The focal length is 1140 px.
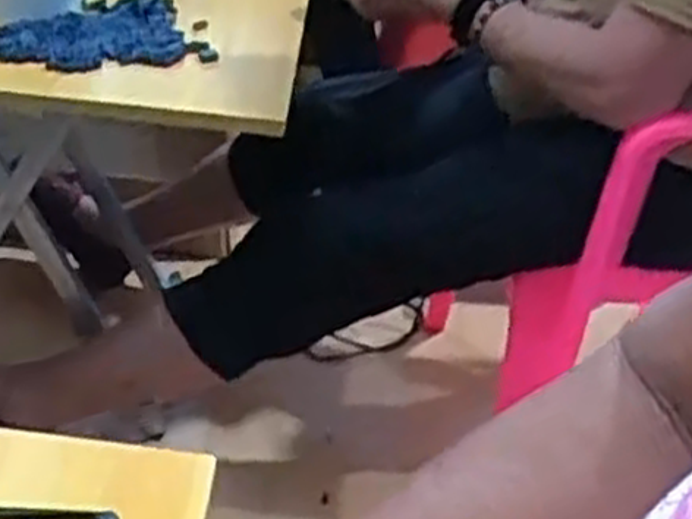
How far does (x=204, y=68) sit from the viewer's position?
1099 mm

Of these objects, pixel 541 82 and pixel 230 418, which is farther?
pixel 230 418

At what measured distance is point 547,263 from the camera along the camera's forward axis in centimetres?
120.8

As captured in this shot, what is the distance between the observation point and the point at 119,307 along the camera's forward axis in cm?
154.8

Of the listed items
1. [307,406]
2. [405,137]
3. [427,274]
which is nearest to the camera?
[427,274]

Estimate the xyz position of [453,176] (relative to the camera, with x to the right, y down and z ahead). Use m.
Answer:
(0.103, -0.080, 1.131)

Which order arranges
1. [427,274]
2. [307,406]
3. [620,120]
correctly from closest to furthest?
1. [620,120]
2. [427,274]
3. [307,406]

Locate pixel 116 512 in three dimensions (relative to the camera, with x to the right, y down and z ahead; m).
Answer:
(-0.102, 0.113, 0.498)

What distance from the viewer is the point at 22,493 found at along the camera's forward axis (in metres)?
0.506

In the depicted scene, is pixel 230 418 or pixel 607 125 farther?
pixel 230 418

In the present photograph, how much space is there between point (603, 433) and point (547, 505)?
29 mm

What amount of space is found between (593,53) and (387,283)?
0.999 ft

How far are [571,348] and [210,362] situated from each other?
0.377 meters

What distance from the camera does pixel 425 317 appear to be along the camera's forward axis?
5.516ft

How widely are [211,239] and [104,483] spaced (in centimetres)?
118.2

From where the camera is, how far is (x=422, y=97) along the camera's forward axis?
1418mm

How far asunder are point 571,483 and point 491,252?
828 millimetres

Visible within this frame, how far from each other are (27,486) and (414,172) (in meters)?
0.779

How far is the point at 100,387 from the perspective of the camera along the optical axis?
1.186 metres

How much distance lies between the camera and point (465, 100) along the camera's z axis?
1.401m

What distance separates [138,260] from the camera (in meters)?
1.669

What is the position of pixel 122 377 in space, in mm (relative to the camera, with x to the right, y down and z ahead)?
(-237, 126, 1189)

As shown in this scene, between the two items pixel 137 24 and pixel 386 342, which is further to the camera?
pixel 386 342
